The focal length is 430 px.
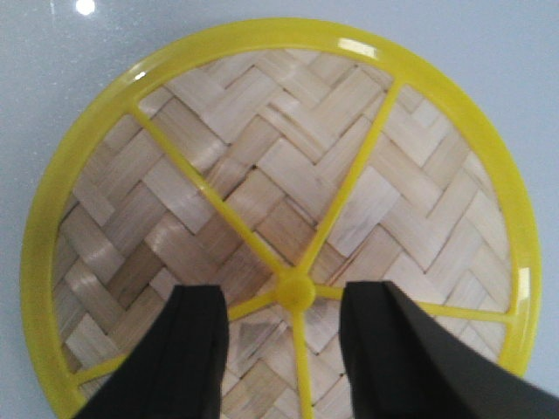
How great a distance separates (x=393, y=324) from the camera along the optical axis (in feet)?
0.317

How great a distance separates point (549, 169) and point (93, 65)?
0.722 ft

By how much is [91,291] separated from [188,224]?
4.7 cm

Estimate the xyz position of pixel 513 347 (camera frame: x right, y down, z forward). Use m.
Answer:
(0.100, 0.063, 0.185)

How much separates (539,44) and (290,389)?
0.198m

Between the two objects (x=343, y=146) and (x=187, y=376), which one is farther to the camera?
(x=343, y=146)

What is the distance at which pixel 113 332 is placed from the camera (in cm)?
16.7

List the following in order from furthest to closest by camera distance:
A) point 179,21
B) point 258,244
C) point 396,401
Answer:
1. point 179,21
2. point 258,244
3. point 396,401

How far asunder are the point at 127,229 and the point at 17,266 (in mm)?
64

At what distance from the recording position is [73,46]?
0.196 m

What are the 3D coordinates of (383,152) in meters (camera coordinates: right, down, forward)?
(0.043, -0.019, 0.173)

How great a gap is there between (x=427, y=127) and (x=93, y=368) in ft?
0.543

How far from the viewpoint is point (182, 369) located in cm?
8.1

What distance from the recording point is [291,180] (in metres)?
0.165

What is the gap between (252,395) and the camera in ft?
0.534

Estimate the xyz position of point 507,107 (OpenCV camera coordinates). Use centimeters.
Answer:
(11.1, -4.4, 21.0)

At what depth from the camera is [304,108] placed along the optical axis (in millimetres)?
173

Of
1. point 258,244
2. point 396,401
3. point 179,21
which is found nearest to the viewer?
point 396,401

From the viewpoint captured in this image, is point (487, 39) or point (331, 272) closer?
point (331, 272)

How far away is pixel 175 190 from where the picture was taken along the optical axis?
0.166 metres

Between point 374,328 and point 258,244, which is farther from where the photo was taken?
point 258,244

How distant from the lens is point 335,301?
0.531 ft

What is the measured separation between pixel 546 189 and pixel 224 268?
160 mm
